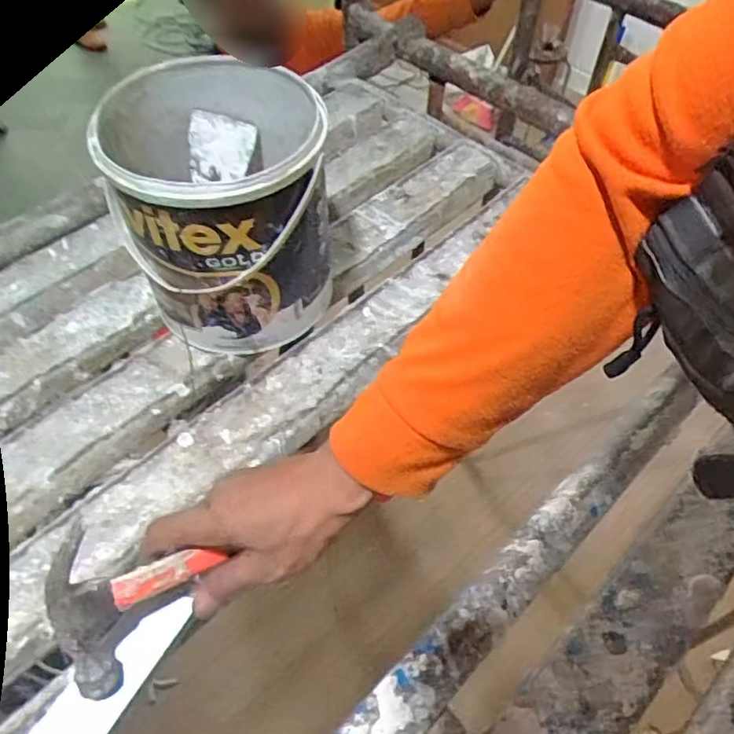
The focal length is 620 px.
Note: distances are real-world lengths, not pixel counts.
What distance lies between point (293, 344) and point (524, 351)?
1.022ft

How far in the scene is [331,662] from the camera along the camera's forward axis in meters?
2.115

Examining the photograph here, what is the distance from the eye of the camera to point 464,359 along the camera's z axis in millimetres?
342

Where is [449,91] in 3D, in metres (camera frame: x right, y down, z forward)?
(0.128, -0.426, 0.959)

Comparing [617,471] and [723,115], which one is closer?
[723,115]

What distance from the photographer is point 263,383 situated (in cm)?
57.2

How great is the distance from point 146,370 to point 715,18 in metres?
0.502

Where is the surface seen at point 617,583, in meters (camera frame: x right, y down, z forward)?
(0.186, 0.161, 0.461)

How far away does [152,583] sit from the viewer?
15.44 inches

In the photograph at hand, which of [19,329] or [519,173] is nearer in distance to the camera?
[19,329]

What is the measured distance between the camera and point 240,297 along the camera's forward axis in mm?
531

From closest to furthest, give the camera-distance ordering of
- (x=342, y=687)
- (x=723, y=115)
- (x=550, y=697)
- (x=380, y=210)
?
(x=723, y=115) < (x=550, y=697) < (x=380, y=210) < (x=342, y=687)

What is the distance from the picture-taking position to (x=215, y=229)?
0.468 metres

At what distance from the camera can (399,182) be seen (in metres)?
0.755

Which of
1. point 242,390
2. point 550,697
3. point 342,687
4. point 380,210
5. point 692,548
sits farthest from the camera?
point 342,687

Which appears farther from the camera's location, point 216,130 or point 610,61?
point 610,61

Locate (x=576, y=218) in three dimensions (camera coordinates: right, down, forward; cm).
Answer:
(10.0, -7.1, 29.5)

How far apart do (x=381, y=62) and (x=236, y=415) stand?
26.88 inches

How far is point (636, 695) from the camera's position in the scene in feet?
1.362

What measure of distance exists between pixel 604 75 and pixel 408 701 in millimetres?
1197

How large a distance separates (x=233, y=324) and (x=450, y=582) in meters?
1.862

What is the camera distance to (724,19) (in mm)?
241

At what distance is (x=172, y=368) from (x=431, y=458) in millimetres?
313
